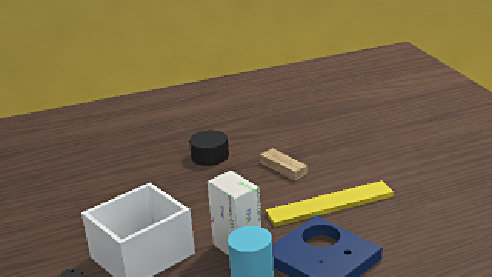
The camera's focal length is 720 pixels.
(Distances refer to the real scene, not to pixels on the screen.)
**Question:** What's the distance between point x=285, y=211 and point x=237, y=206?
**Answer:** 119 mm

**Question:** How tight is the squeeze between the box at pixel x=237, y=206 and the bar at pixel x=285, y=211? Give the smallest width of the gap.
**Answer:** 39 mm

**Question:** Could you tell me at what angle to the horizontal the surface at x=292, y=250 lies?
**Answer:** 0 deg

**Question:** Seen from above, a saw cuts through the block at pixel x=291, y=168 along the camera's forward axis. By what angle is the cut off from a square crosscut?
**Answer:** 49 deg

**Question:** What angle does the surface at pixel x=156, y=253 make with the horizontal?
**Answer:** 90 deg

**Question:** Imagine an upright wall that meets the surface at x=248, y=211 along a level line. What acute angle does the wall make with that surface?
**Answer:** 0 deg

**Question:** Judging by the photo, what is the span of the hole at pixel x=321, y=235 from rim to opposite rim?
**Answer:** 42 mm

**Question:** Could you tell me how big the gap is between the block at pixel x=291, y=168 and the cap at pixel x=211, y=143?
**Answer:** 47 mm

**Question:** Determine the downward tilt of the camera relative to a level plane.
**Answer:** 28 deg

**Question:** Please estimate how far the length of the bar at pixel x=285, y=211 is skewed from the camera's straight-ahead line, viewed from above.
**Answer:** 73 deg

